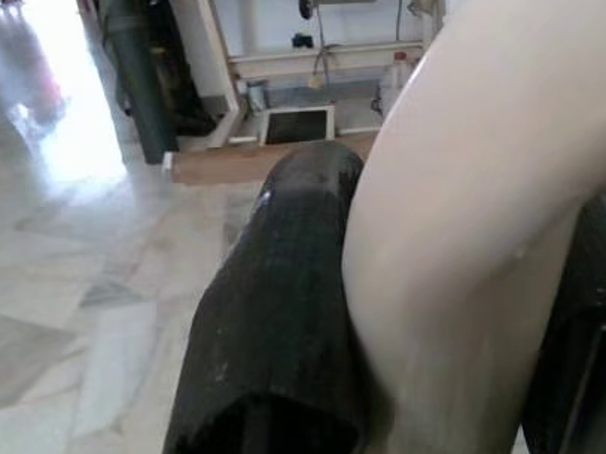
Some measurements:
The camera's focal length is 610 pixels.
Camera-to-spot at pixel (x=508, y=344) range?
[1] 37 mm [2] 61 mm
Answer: 2
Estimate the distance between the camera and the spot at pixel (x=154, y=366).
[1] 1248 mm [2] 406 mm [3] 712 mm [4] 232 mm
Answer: 1
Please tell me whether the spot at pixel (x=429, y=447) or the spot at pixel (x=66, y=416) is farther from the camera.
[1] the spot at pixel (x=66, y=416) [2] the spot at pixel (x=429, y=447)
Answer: 1
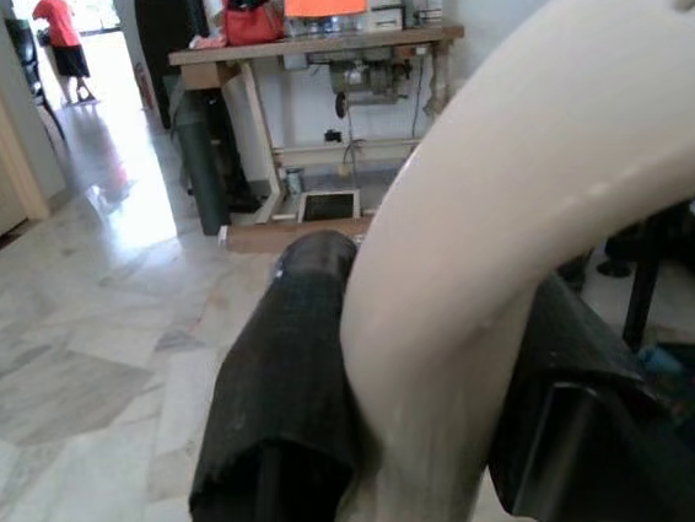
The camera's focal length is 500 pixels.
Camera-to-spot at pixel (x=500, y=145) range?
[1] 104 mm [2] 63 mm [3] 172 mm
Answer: 2
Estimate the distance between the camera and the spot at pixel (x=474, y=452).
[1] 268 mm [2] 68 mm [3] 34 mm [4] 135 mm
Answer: 2
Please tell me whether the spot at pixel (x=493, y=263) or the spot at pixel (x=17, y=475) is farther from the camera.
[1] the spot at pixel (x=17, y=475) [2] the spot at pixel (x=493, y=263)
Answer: 1
